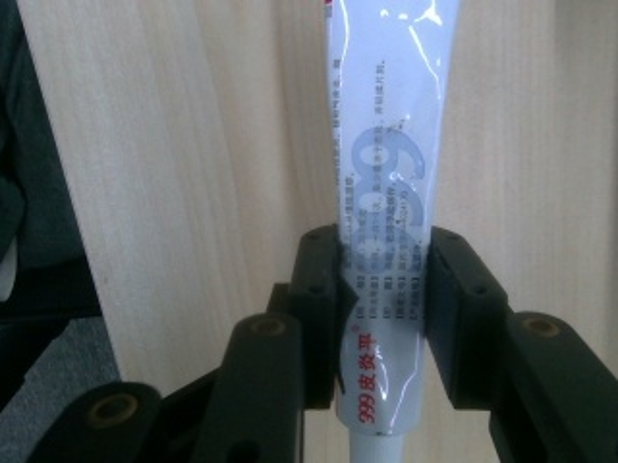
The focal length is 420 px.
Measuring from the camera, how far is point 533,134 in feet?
0.436

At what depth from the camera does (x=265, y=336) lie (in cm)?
6.8

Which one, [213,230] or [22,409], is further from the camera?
[22,409]

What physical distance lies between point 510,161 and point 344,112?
0.082 metres

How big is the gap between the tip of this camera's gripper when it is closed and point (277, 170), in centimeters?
4.5

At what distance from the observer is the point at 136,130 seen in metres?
0.133

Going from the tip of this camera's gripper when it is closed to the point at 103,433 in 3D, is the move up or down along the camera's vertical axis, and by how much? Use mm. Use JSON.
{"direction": "down", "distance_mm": 19}

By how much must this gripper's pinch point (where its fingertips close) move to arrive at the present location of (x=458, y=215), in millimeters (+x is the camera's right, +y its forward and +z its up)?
(34, 29, 12)

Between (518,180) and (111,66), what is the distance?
0.437 ft

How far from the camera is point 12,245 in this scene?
260 millimetres

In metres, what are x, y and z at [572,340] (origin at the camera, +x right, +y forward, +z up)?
(0.041, 0.063, -0.017)

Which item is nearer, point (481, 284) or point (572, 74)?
point (481, 284)

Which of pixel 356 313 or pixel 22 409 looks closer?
pixel 356 313

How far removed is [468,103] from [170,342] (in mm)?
130

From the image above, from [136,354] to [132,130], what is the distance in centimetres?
7.8

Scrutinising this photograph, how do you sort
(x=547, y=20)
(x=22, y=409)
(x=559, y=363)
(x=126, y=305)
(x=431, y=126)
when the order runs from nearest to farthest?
(x=559, y=363)
(x=431, y=126)
(x=547, y=20)
(x=126, y=305)
(x=22, y=409)

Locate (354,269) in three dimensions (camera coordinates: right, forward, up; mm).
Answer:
(10, 87, -8)

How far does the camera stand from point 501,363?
2.71 inches

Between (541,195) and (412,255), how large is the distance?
0.081 meters

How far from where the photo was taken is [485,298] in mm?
70

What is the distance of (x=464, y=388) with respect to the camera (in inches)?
2.94

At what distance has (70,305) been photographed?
0.317 m

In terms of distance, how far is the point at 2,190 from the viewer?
0.230m

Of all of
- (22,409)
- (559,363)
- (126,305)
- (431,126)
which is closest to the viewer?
(559,363)

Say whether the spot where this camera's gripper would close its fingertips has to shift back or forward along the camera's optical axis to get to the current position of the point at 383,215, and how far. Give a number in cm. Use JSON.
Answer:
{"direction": "back", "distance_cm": 2.8}

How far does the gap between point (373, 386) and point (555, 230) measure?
95 mm

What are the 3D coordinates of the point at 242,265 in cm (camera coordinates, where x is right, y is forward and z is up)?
(-2.2, 14.5, -1.1)
